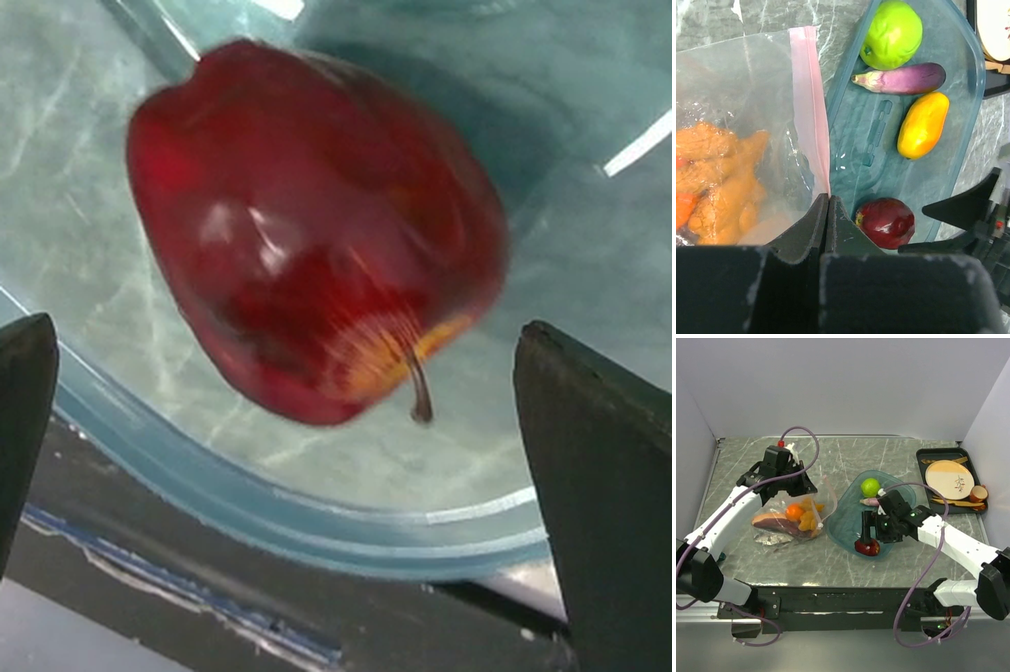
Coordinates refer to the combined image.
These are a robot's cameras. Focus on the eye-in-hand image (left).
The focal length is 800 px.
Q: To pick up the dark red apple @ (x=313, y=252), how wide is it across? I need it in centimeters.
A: 8.5 centimetres
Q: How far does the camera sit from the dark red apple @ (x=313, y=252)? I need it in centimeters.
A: 15.6 centimetres
